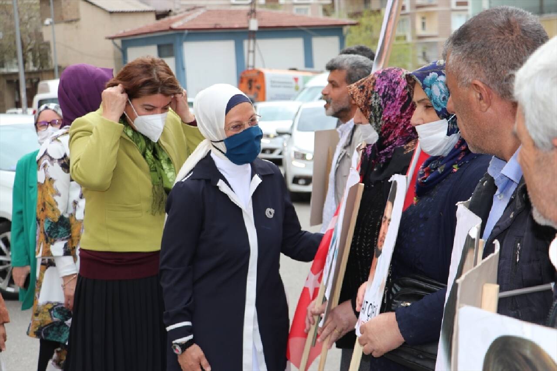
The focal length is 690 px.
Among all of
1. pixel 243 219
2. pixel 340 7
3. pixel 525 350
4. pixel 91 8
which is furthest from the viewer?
pixel 340 7

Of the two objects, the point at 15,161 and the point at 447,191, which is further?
the point at 15,161

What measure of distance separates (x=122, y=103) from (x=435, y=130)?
1687 mm

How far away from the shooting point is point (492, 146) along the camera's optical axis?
1.92m

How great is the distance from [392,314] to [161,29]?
3973cm

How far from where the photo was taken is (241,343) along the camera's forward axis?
9.86 ft

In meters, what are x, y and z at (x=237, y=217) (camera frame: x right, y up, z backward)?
(-0.18, -0.14, -2.98)

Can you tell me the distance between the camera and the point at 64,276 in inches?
155

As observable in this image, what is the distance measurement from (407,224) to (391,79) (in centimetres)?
106

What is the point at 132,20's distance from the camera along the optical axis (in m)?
38.6

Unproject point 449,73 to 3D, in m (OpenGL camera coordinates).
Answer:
(0.51, 0.33, -2.04)

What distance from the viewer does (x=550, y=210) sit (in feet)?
4.48

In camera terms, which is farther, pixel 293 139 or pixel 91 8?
pixel 91 8

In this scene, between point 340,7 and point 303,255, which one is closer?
point 303,255

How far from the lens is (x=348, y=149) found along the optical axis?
4.61 m

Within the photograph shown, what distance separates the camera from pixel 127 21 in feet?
130

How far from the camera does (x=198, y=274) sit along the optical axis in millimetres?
2979

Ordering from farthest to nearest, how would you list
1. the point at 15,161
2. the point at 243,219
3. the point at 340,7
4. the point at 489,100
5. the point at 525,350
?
the point at 340,7
the point at 15,161
the point at 243,219
the point at 489,100
the point at 525,350

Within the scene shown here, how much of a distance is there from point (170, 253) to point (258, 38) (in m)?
41.6

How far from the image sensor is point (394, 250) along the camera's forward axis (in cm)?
254

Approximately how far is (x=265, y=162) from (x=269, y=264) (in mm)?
503

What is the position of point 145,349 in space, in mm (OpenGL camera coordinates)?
(-689, -850, -3588)

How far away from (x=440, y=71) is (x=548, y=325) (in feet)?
4.30
